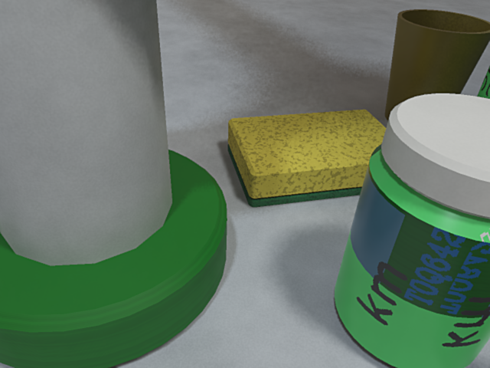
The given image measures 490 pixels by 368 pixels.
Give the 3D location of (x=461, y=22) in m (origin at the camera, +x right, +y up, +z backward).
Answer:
(0.175, 0.131, -0.323)

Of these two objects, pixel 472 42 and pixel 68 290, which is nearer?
pixel 68 290

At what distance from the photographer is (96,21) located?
0.110 meters

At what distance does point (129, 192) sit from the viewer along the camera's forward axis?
147mm

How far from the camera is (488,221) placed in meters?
0.115

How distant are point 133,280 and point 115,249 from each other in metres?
0.016

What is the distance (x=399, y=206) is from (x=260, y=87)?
0.289m

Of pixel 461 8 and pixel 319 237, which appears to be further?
pixel 461 8

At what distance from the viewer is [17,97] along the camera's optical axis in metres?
0.113

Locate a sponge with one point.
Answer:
(302, 155)

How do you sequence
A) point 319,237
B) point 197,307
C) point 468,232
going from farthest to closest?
point 319,237 → point 197,307 → point 468,232

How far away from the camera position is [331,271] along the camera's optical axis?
0.204 meters

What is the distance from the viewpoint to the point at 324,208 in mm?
245

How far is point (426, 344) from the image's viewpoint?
14.5 cm

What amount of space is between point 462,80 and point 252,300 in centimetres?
24.0

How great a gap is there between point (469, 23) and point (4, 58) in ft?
1.102

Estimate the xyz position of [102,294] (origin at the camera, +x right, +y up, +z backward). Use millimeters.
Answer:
(-51, -40, -144)

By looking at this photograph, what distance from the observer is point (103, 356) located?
5.86 inches
